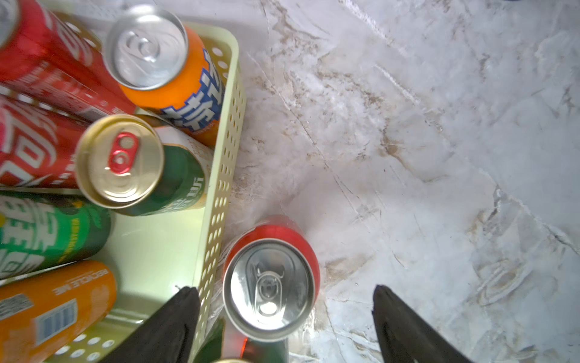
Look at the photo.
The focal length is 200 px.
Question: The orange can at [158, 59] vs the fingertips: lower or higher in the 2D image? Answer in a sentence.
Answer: The orange can at [158, 59] is higher in the 2D image.

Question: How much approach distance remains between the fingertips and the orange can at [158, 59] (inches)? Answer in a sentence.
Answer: Counting only the direction the gripper points, the orange can at [158, 59] is ahead of the jaw tips by 3.4 in.

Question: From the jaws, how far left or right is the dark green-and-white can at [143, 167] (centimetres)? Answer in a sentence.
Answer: The arm's lateral step to align the jaws with the dark green-and-white can at [143, 167] is 8.8 cm to the left.

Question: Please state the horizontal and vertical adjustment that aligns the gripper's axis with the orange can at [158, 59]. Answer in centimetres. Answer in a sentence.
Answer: The in-plane displacement from the gripper axis to the orange can at [158, 59] amounts to 8.3 cm to the left and 9.4 cm up.

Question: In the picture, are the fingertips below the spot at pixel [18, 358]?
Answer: No.

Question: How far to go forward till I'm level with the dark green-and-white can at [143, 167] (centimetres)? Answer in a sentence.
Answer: Along the gripper's pointing direction, the dark green-and-white can at [143, 167] lies ahead of the fingertips by 5.1 cm.

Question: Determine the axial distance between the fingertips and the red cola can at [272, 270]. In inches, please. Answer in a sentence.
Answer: For the fingertips to be even with the red cola can at [272, 270], the arm must advance 1.0 in.

